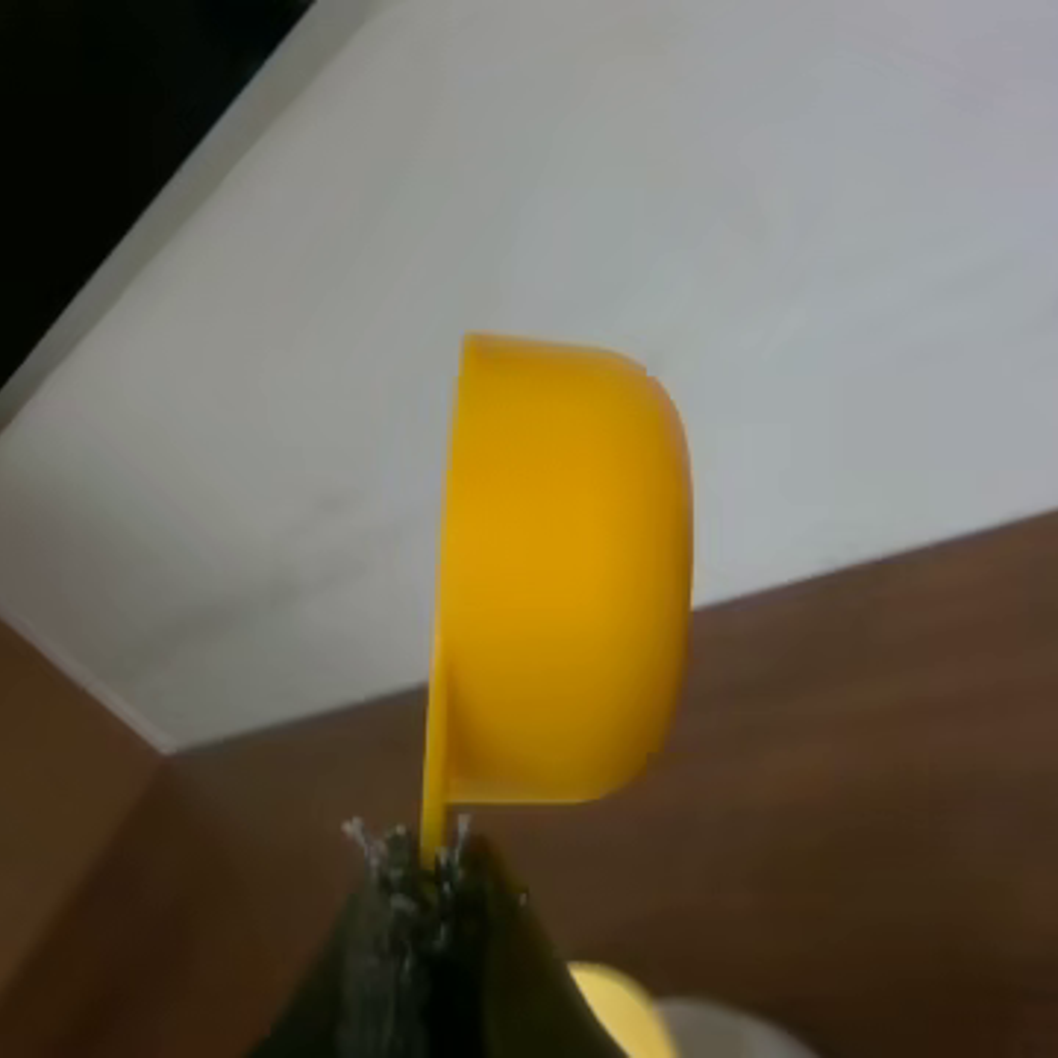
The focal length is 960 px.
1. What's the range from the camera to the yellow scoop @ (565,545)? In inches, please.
3.7
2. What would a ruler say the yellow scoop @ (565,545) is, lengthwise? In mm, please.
50
